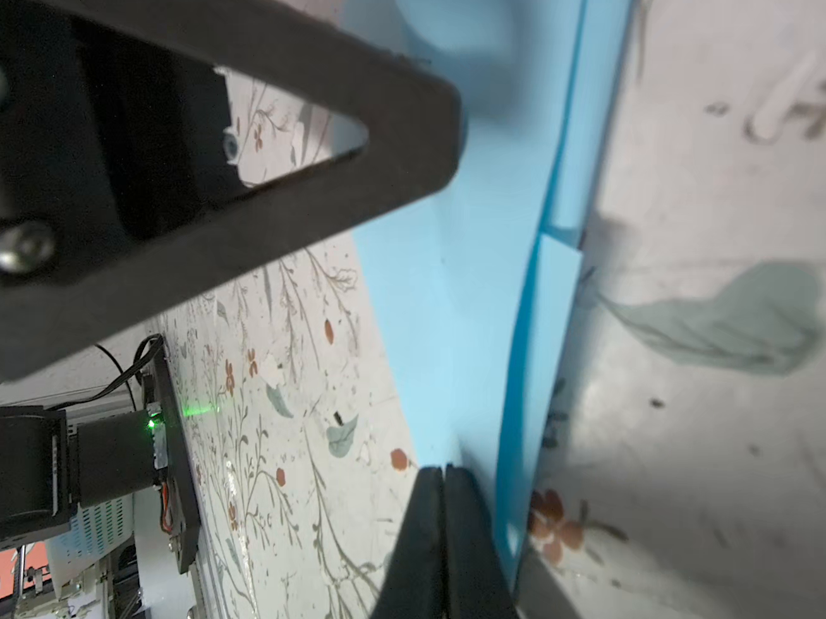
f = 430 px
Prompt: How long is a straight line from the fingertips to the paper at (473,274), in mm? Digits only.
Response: 46

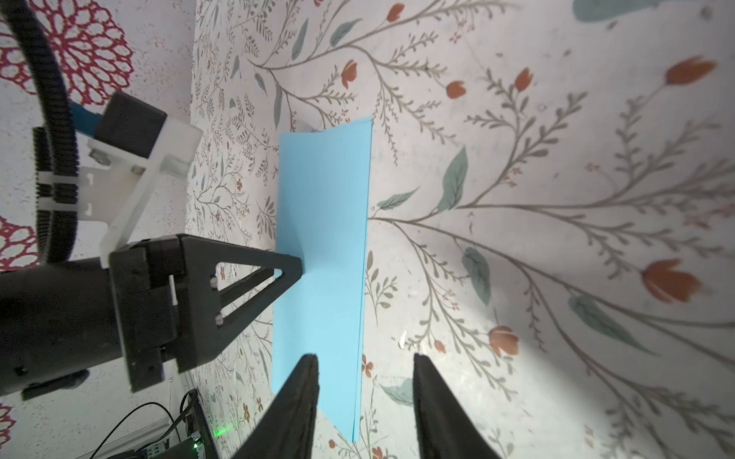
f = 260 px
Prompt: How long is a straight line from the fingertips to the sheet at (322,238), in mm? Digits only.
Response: 109

